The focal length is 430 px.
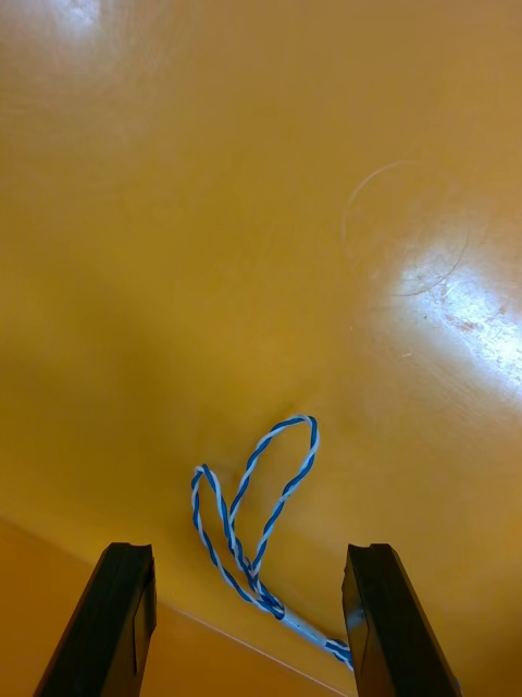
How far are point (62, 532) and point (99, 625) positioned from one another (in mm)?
61

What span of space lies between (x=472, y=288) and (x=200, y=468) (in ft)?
0.29

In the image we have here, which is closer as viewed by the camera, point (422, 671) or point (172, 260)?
point (422, 671)

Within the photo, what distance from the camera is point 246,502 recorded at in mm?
129

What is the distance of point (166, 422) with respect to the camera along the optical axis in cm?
12.1

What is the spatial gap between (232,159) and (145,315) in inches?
1.74

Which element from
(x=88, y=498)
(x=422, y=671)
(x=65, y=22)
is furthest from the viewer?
(x=88, y=498)

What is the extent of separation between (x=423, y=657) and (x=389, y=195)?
0.10 meters

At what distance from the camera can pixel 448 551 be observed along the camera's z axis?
0.14 meters

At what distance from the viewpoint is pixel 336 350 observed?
0.382 feet

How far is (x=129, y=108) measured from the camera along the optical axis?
3.86 inches

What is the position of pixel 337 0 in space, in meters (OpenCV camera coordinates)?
(0.019, -0.077, 0.094)

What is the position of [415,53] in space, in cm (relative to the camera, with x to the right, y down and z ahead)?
(3.8, -6.8, 9.7)

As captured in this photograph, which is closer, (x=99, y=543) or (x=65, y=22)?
(x=65, y=22)

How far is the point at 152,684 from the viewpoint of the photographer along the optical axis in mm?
120

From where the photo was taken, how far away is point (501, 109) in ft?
0.33

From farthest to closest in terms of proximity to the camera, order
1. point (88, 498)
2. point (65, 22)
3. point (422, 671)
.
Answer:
point (88, 498), point (65, 22), point (422, 671)

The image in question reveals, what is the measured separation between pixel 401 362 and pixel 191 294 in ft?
0.20

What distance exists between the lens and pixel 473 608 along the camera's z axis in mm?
144

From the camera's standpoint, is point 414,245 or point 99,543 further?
point 99,543

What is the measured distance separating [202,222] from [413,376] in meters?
0.07

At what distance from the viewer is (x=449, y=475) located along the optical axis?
129 mm

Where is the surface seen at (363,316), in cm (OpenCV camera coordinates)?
(3.0, -0.8, 11.4)
